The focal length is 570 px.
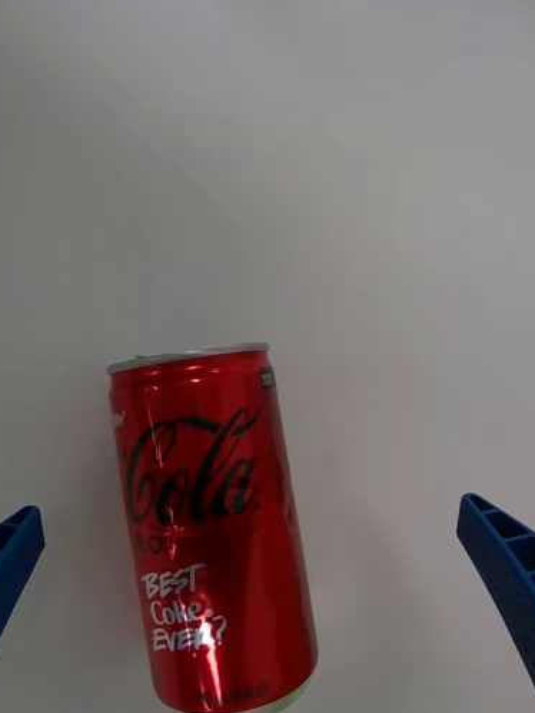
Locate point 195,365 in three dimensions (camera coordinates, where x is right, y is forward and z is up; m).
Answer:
(-0.020, 0.155, -0.003)

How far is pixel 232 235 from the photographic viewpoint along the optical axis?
218 millimetres

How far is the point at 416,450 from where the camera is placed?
24.1 cm

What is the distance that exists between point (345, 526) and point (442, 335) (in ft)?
0.307

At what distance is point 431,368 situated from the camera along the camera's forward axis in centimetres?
24.7

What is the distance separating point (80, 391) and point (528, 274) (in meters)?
0.213

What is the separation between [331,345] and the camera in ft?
0.755

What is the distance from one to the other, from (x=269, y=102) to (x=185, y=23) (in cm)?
4.4

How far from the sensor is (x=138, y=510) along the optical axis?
6.27 inches

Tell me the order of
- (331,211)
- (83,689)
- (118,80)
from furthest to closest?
(331,211) > (118,80) > (83,689)

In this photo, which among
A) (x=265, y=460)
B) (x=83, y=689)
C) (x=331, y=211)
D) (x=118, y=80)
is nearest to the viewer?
(x=265, y=460)

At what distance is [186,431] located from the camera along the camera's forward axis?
0.505ft

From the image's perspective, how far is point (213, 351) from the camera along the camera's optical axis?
157 mm

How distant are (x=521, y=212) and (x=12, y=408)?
244 mm

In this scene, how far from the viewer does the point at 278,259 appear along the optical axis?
0.225m

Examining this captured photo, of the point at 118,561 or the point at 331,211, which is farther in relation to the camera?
the point at 331,211

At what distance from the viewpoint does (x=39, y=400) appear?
0.612 ft

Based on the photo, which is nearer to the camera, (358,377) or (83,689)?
(83,689)

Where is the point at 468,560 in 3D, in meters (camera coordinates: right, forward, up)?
(0.087, 0.245, -0.088)

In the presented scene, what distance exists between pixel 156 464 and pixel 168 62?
156mm

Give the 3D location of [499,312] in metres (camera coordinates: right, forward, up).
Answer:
(0.108, 0.265, 0.020)

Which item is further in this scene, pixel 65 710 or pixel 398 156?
pixel 398 156

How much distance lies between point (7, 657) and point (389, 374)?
0.570 feet
